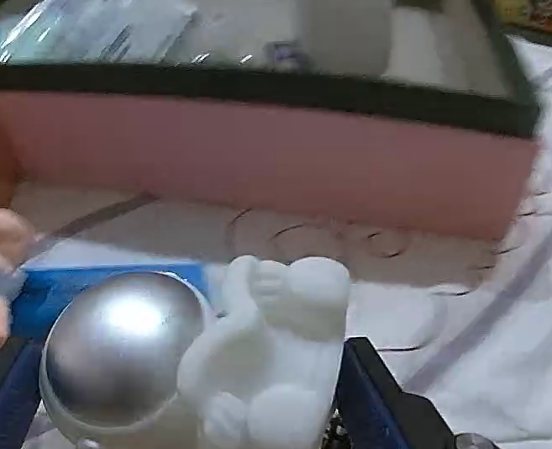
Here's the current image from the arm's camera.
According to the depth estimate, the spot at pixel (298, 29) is 24.1 cm from the camera.
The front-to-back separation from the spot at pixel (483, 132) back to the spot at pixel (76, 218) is 3.6 cm.
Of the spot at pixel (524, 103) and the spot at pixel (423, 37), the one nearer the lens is the spot at pixel (524, 103).
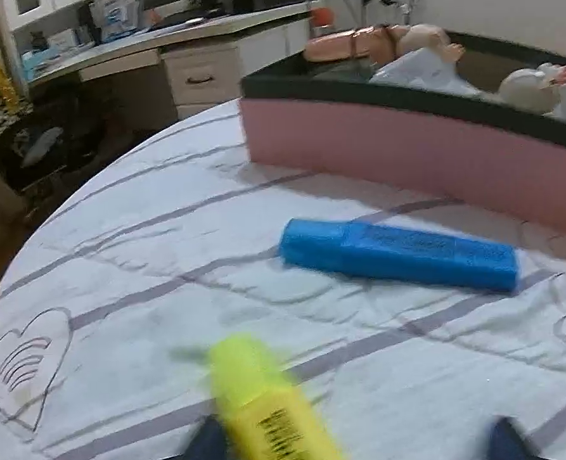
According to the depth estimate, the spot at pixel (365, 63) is 25.8 cm from the camera.
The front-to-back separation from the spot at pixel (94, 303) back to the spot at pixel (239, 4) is 96.4 cm.
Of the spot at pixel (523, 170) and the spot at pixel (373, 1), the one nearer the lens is the spot at pixel (523, 170).
